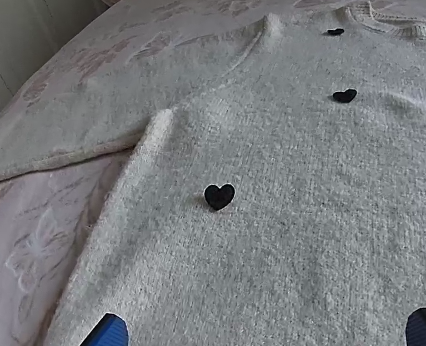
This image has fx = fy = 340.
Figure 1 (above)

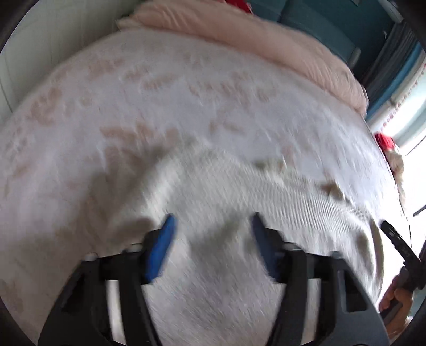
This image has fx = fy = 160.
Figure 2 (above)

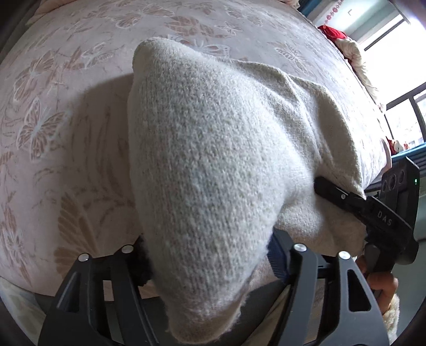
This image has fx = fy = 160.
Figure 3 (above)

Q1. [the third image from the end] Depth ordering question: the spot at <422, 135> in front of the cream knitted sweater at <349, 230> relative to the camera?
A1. nope

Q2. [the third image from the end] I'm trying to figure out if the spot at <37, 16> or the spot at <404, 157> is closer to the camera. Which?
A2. the spot at <404, 157>

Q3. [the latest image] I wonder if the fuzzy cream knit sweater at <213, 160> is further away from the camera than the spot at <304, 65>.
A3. nope

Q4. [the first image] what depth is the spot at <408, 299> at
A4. 13.8 centimeters

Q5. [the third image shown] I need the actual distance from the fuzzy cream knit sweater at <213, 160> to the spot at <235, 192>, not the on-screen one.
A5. 1.7 centimeters

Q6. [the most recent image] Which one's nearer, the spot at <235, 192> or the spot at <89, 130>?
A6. the spot at <235, 192>

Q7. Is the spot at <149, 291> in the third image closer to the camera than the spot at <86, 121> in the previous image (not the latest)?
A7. yep

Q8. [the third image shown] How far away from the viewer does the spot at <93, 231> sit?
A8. 11.1 centimeters

